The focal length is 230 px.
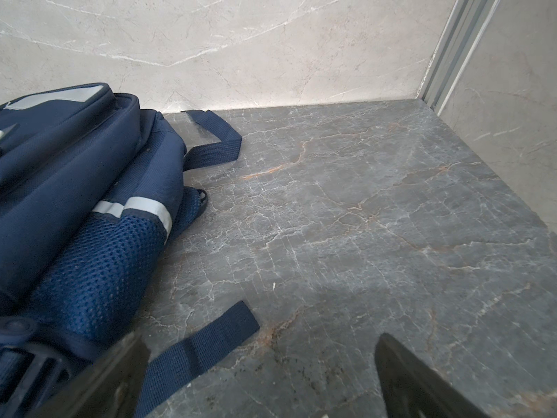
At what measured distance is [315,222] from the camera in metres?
0.241

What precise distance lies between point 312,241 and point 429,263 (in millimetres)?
100

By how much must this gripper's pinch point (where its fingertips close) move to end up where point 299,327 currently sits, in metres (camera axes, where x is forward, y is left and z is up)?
(0.083, -0.024, -0.033)

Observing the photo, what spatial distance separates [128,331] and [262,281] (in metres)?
0.109

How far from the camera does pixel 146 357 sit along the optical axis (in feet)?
0.294

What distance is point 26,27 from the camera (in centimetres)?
31.7

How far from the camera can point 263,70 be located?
1.282 ft

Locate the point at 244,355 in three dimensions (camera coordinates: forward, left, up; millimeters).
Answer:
(164, 25, -97)

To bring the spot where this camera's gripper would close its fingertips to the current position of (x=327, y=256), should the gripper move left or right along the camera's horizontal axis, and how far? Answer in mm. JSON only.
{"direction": "right", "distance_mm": 52}

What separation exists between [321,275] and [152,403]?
0.473ft

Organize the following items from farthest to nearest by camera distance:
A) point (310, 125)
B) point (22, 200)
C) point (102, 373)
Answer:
point (310, 125) > point (22, 200) > point (102, 373)

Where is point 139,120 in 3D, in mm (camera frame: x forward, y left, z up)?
(211, 132, 78)

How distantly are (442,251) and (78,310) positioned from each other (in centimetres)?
27.4

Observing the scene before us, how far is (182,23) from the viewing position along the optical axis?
33.9 cm

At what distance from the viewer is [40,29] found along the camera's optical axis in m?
0.320

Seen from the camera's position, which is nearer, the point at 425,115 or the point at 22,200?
the point at 22,200

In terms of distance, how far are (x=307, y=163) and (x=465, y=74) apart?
0.981 ft

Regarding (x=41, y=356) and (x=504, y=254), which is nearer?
(x=41, y=356)

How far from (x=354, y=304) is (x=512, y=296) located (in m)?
0.124

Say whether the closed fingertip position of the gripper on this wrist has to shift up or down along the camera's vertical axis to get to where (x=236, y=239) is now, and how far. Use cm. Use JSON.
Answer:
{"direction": "up", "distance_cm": 2.2}

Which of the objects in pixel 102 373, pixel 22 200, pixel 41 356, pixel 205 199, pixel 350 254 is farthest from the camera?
pixel 205 199

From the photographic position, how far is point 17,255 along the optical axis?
0.362 ft

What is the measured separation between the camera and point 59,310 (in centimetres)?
11.7

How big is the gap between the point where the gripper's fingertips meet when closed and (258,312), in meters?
0.093

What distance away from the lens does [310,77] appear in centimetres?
40.5

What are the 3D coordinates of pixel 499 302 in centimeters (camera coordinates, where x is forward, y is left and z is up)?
(19.5, -16.9, -6.7)

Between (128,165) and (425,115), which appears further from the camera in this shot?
(425,115)
